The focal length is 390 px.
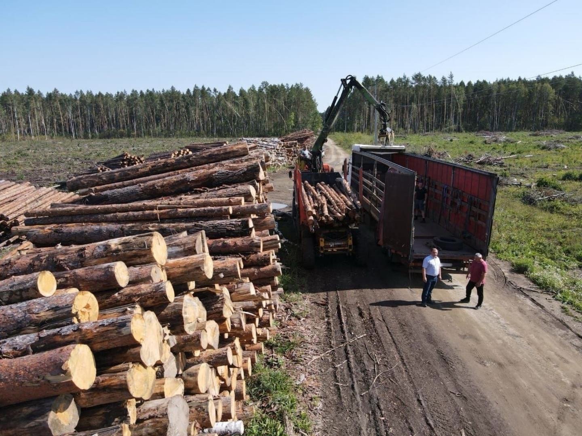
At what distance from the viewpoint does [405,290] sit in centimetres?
1067

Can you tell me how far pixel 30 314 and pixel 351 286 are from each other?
8.38 meters

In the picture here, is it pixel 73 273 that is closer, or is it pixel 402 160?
pixel 73 273

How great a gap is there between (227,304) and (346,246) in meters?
6.76

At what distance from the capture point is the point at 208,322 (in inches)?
206

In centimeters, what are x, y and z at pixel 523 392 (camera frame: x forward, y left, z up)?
(650, -383, -288)

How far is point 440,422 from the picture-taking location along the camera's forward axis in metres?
5.86

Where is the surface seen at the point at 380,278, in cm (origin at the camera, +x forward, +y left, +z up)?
(1146, -259, -176)

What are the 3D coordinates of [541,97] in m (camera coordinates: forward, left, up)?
(74.69, -47.44, 22.86)

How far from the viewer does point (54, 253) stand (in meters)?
4.95

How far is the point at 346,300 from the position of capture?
33.2 feet

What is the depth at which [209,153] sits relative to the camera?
9.25 metres

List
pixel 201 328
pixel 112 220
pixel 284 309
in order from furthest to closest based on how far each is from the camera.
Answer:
pixel 284 309 → pixel 112 220 → pixel 201 328

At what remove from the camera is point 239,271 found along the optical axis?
6.27 metres

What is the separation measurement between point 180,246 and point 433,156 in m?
28.2

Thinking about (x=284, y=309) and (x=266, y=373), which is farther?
(x=284, y=309)

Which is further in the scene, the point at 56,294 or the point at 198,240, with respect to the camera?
the point at 198,240

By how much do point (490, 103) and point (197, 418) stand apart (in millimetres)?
88321

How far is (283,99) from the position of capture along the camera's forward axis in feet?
261

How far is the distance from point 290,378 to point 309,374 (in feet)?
1.29

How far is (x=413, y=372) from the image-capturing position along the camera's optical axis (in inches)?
277

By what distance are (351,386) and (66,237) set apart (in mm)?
5495

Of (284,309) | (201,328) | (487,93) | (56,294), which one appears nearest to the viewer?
(56,294)
